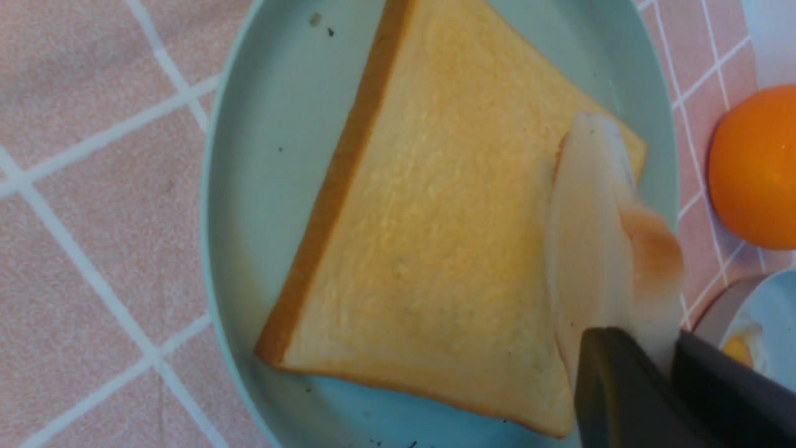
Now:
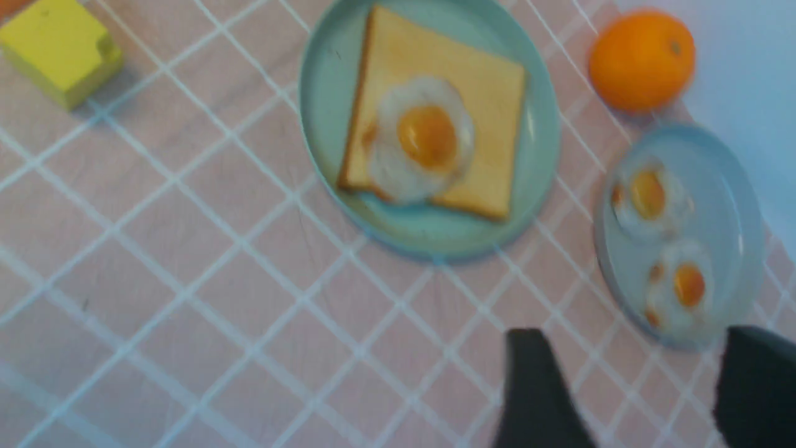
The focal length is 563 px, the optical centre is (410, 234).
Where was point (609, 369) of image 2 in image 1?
out of view
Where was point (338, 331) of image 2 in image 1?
out of view
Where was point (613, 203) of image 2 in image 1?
hidden
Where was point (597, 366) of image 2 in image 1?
out of view
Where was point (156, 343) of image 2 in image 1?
out of view
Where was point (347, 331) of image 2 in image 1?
out of view
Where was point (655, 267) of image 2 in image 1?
out of view
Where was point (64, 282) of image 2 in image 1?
out of view
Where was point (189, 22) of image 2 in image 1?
out of view
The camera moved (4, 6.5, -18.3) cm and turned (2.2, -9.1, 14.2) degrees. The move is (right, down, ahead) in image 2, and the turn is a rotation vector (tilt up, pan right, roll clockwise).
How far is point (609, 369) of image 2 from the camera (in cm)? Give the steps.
In image 1: out of view, so can't triangulate
Depth by eye ~ 42.7 cm
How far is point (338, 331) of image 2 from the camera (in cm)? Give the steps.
In image 1: out of view, so can't triangulate
Depth by eye ~ 33.6 cm
